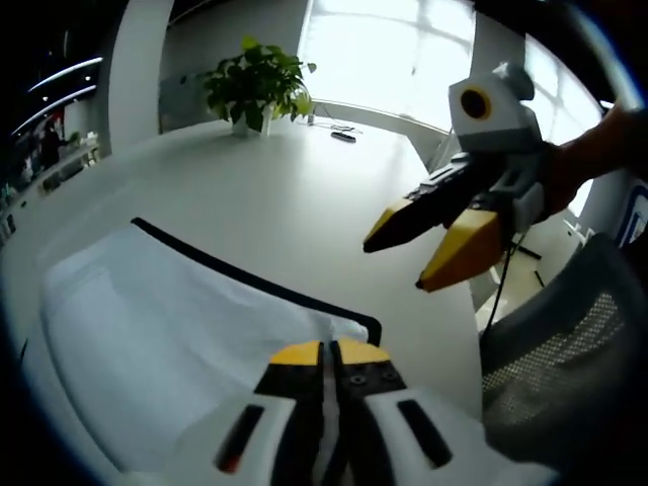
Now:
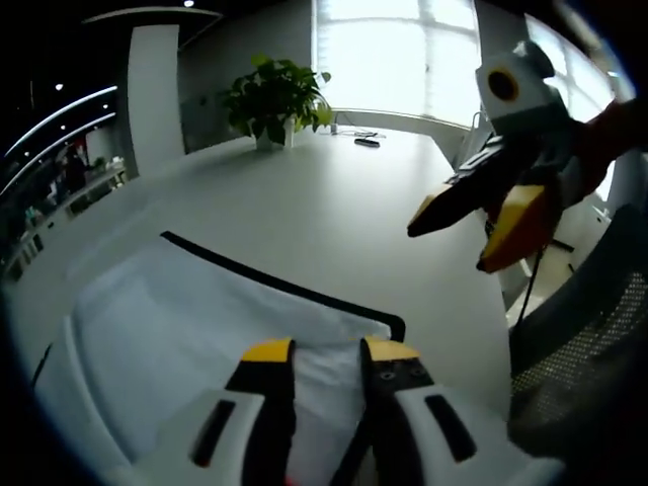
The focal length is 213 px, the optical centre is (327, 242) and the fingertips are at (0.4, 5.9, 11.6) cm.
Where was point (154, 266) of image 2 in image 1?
[124, 255]
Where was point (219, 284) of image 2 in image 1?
[188, 277]
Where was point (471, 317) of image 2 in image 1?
[440, 319]
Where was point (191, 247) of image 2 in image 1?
[162, 236]
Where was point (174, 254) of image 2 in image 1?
[144, 243]
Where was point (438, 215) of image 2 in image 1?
[397, 231]
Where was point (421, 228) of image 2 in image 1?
[378, 244]
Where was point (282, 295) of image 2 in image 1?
[252, 291]
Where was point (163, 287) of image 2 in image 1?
[134, 277]
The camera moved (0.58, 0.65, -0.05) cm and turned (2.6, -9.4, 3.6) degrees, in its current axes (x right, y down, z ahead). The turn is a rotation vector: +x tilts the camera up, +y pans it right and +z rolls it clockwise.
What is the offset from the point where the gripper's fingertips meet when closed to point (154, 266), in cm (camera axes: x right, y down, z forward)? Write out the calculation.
Match in image 1: (124, 255)
Lens distortion: too large to triangulate
Depth by eye: about 17.3 cm
Right of the camera: about -18.7 cm
Down from the camera: about 2.6 cm
From the fingertips = (right, down, depth) - fingertips = (-18.7, 2.6, 17.3) - (0.4, 5.9, 11.6) = (-19.1, -3.3, 5.7) cm
Is that point where the fingertips would close? no
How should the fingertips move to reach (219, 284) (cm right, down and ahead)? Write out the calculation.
Match in image 1: (188, 277)
Lens distortion: too large to triangulate
Depth by eye: about 16.1 cm
Right of the camera: about -9.1 cm
Down from the camera: about 3.5 cm
From the fingertips = (right, down, depth) - fingertips = (-9.1, 3.5, 16.1) - (0.4, 5.9, 11.6) = (-9.5, -2.4, 4.5) cm
Is that point where the fingertips would close? no
